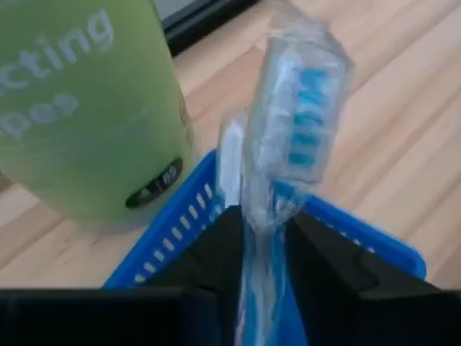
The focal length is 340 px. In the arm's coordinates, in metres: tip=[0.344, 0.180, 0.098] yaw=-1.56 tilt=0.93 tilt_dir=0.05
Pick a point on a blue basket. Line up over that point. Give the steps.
Blue basket: pixel (184, 218)
Spot straight below the gripper: (265, 224)
Gap right in the image ≈ -0.039 m
Gap up in the image ≈ 0.028 m
Image right, in the arm's axes = (cos(yaw), sin(yaw)) = (cos(-1.56), sin(-1.56)) = (0.011, -1.000)
Image up, in the arm's axes = (-sin(yaw), cos(yaw)) = (1.000, 0.011)
Move = gap right * image right + gap up * image up = -0.039 * (0.011, -1.000) + 0.028 * (1.000, 0.011) = (0.028, 0.039) m
Goal = tip + move = (0.344, 0.180) + (0.028, 0.039) = (0.372, 0.219) m
Distance to move = sqrt(0.028^2 + 0.039^2) = 0.048 m
Lined up before the move (within 0.02 m)? 0.048 >= 0.02, so no
